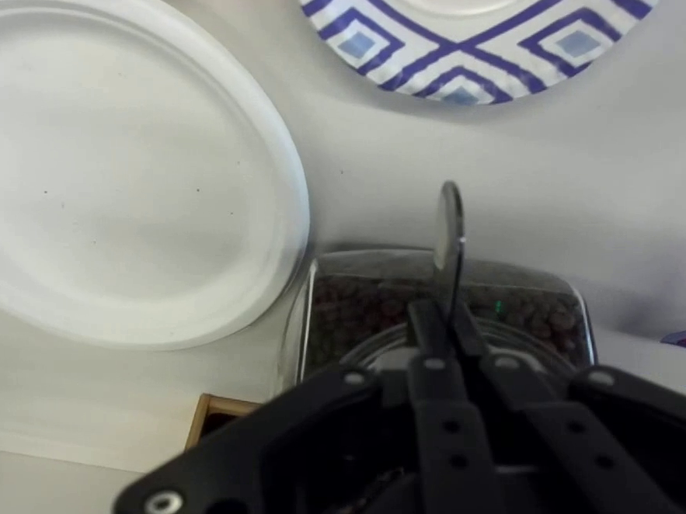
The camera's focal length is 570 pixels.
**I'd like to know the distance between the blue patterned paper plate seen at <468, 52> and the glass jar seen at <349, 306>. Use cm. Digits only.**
12.0

